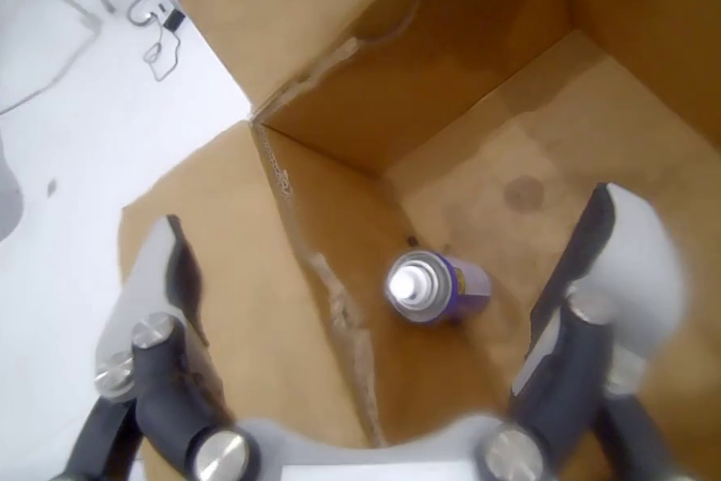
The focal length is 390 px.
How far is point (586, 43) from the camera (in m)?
0.30
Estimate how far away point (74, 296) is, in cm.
206.7
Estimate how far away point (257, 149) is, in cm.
25.4
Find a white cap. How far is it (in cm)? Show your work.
Pixel: (406, 284)
Edge pixels: (388, 285), (433, 285)
Span in the image = 433 - 388 = 45 px
Actual span ≈ 2.6 cm
Depth = focal length × actual span / span in the image = 390 × 2.6 / 45 = 22.5 cm
